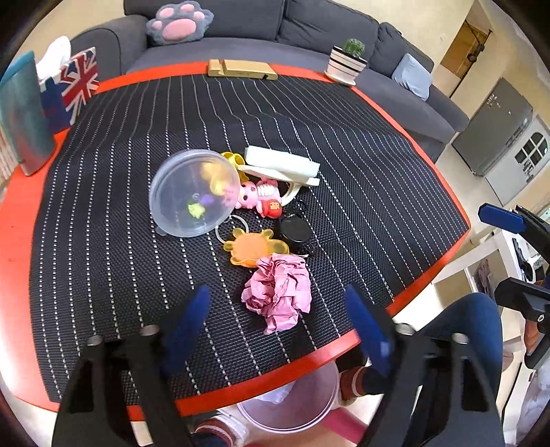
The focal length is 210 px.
<question>depth of point (190, 146)
In inches, please. Answer in JSON.</question>
<answer>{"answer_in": 7.1}</answer>
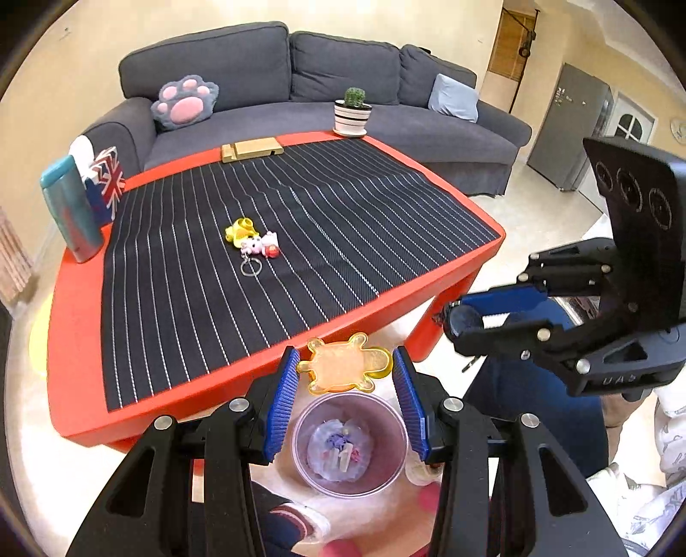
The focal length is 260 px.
<question>depth of point (260, 371)
In inches, please. Answer in JSON.</question>
<answer>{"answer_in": 8.4}</answer>
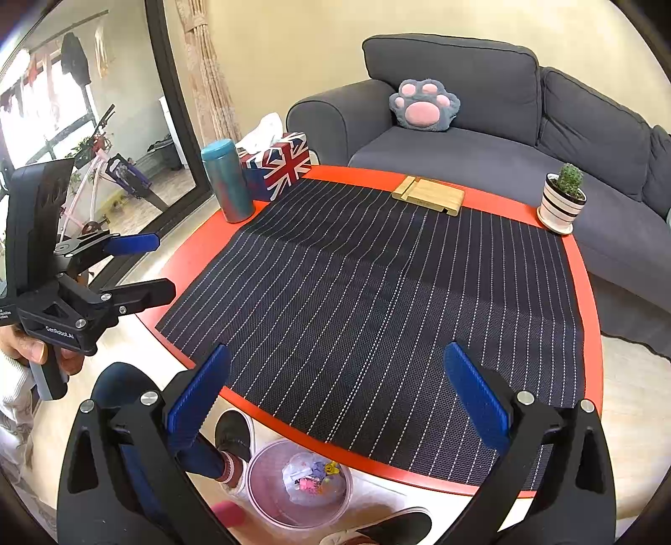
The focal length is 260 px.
<question>depth of point (238, 267)
In inches, please. Answer in JSON.</question>
<answer>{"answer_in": 15.2}</answer>
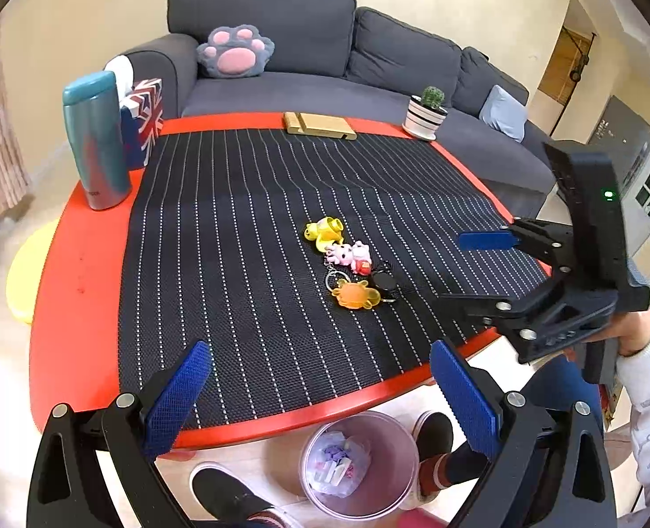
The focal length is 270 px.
<question>depth of point (333, 387)
In inches, please. Answer in JSON.</question>
<answer>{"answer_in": 7.4}</answer>
